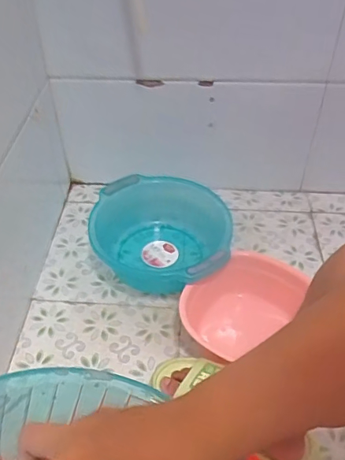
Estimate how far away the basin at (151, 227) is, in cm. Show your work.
Endpoints: (88, 235), (232, 235)
True size ≈ 30.7 cm
Apparent size = 232 - 88 = 144 px
Focal length ≈ 450 px
Distance = focal length × true size / apparent size = 450 × 30.7 / 144 = 95.9 cm
